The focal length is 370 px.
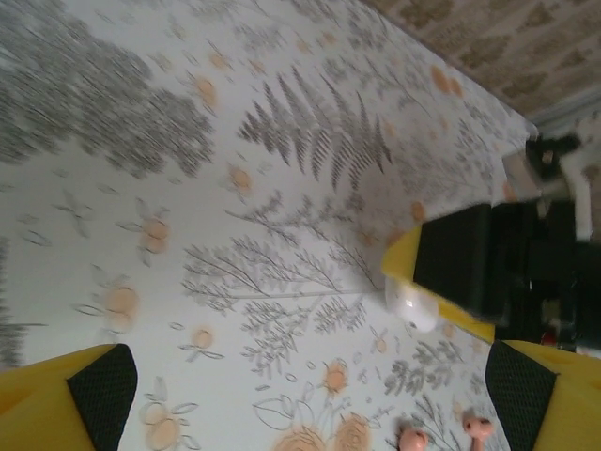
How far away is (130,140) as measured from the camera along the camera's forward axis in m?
0.183

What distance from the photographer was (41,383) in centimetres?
6.8

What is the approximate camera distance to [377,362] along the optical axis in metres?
0.249

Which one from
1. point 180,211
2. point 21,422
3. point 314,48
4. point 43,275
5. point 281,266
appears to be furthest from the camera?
point 314,48

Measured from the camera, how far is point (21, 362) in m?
0.134

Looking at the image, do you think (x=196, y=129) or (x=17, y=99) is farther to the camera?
(x=196, y=129)

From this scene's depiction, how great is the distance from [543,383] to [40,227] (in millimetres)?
177

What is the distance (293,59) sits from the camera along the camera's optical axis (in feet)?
0.922

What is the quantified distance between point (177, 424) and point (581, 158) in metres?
0.253

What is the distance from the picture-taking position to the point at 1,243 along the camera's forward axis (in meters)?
0.140

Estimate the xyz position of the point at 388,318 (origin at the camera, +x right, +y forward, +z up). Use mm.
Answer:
(62, 269, -68)

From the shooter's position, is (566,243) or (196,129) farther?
(196,129)

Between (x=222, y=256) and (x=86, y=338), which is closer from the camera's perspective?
(x=86, y=338)

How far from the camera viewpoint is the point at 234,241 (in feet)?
0.671

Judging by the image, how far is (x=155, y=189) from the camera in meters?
0.184

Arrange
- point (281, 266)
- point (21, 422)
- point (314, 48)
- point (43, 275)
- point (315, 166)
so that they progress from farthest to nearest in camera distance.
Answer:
point (314, 48)
point (315, 166)
point (281, 266)
point (43, 275)
point (21, 422)

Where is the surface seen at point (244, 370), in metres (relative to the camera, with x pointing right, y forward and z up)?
(-0.030, 0.188, -0.074)

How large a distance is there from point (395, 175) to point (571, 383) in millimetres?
273

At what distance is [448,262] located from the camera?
0.611 feet

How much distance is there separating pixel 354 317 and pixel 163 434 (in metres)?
0.134

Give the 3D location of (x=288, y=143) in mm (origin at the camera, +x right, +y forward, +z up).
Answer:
(-10, 253, 57)

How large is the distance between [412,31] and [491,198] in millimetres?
237

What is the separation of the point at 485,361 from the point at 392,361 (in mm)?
135
